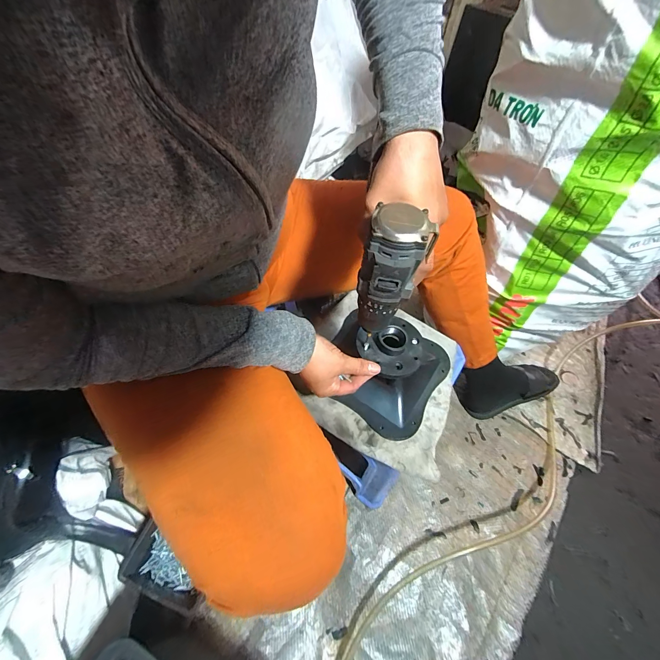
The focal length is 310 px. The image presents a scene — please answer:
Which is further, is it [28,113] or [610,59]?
[610,59]

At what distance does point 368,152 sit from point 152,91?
3.748 ft

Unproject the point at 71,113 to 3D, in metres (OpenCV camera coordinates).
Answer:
(-0.099, -0.082, 0.119)

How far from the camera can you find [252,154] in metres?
0.191

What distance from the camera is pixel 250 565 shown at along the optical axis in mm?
247

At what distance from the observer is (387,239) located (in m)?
0.250

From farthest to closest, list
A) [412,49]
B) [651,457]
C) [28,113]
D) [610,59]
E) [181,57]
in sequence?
[651,457] → [610,59] → [412,49] → [181,57] → [28,113]

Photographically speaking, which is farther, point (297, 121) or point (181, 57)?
point (297, 121)

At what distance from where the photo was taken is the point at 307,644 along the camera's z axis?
514mm

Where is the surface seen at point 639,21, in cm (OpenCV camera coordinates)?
(31.0, -31.0, 31.2)

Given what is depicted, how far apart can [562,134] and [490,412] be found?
564 millimetres

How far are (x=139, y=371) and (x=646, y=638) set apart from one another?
0.920 meters

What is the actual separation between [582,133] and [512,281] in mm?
262

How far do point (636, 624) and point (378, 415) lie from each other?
63.2 cm

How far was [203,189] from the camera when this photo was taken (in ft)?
0.589

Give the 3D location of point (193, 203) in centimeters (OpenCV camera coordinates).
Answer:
(-7.8, -7.2, 17.8)

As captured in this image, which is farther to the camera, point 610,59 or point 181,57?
point 610,59

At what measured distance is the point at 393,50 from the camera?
0.269 m

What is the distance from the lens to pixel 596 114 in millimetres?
376

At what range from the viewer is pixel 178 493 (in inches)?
10.35

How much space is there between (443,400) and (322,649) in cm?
45.9

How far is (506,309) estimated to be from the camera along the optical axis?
2.160 feet

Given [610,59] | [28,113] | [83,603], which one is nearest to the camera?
[28,113]
